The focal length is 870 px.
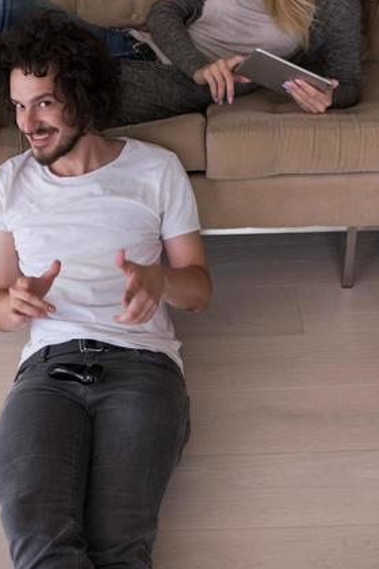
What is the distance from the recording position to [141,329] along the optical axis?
158 centimetres

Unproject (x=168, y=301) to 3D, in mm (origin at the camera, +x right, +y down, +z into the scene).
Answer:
(-39, 32, 1600)

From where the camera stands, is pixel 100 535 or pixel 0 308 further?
pixel 0 308

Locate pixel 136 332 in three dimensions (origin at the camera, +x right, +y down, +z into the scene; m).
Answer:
(-0.10, 0.09, 1.57)

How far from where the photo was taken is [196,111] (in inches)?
82.3

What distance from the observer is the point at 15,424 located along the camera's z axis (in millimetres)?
1419

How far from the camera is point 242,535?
1.57 meters

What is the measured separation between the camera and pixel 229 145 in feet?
6.36

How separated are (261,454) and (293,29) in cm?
99

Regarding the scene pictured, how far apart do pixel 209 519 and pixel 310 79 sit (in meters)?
0.99

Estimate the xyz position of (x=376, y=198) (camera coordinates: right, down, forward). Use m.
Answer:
(0.42, -0.19, 2.01)

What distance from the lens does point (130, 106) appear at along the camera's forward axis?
201 cm

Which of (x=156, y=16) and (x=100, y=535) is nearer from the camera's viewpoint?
(x=100, y=535)

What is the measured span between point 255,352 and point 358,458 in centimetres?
37

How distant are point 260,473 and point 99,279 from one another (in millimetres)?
489

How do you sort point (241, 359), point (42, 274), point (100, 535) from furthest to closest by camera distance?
point (241, 359), point (42, 274), point (100, 535)

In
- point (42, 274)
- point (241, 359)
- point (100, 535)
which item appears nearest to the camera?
point (100, 535)

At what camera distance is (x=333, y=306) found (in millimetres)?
2113

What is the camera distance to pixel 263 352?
1978 mm

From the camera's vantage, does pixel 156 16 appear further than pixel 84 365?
Yes

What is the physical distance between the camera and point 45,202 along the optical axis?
5.27 feet

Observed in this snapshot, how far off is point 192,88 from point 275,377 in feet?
2.29

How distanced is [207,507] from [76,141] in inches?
28.2
